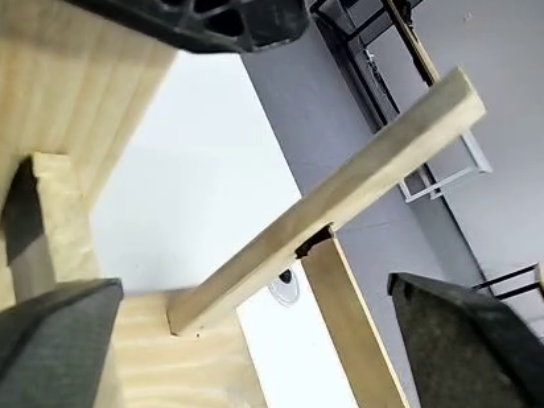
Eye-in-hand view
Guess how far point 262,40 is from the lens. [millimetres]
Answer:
86 millimetres
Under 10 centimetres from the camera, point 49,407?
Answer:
yes
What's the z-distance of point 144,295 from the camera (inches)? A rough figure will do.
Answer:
10 inches
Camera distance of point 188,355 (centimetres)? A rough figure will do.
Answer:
25 centimetres
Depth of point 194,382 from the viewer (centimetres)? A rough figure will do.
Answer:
24 centimetres
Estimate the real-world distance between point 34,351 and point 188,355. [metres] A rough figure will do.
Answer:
0.20 metres
